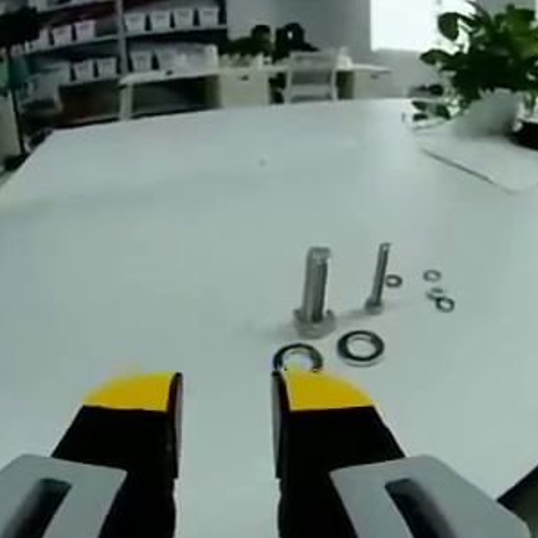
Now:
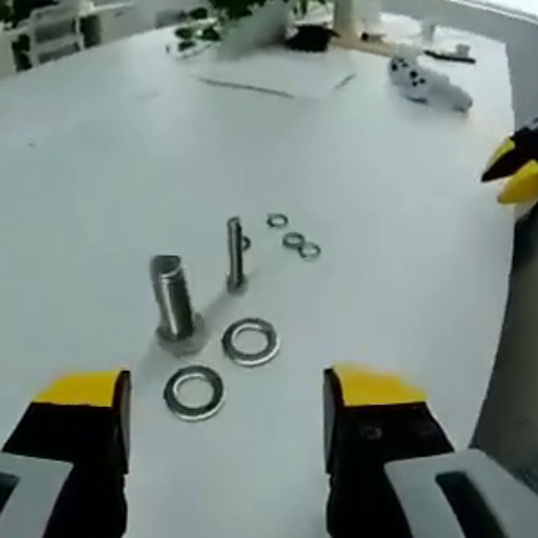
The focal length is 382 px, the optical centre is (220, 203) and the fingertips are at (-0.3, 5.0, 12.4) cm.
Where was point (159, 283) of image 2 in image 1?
[310, 267]
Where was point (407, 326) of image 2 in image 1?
[494, 388]
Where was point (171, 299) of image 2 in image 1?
[313, 282]
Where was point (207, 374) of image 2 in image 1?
[314, 354]
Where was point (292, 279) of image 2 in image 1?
[421, 319]
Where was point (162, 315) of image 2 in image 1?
[304, 297]
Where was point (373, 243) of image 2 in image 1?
[502, 316]
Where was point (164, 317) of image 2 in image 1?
[305, 298]
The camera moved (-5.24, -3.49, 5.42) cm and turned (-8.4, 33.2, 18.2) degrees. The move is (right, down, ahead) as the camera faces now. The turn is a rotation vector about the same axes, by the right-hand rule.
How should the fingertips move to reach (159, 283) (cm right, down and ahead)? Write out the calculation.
In image 1: (310, 267)
Lens distortion: small
Without the rotation = (310, 267) rotated by (8.4, -33.2, -18.2) degrees = (92, 215)
Shift in y = 215 - 283 = -68 px
Pixels from centre = 215 - 203 = 12 px
Depth = (focal length · move down - pixels from centre · move ahead) / shift = (382 · (-3.49) - 12 · 5.42) / (-68) = (-1333.18 - 65.04) / (-68) = -1398.22 / (-68) = 20.6 cm
Right of the camera = (x - centre x) · depth / focal length = (159 - 220) · 20.6 / 382 = -3.3 cm
Down from the camera = (y - centre y) · depth / focal length = (283 - 203) · 20.6 / 382 = 4.3 cm
From the fingertips = (right, down, depth) - fingertips = (-3.3, 4.3, 20.6) - (-0.3, 5.0, 12.4) = (-3.0, -0.7, 8.2) cm
Between the fingers? no
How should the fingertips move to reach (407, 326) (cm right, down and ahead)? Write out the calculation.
In image 1: (494, 388)
Lens distortion: too large to triangulate
Depth ≈ 22.8 cm
Right of the camera ≈ 12.7 cm
Down from the camera ≈ 8.4 cm
From the fingertips = (right, down, depth) - fingertips = (12.7, 8.4, 22.8) - (-0.3, 5.0, 12.4) = (13.0, 3.4, 10.4) cm
Between the fingers? no
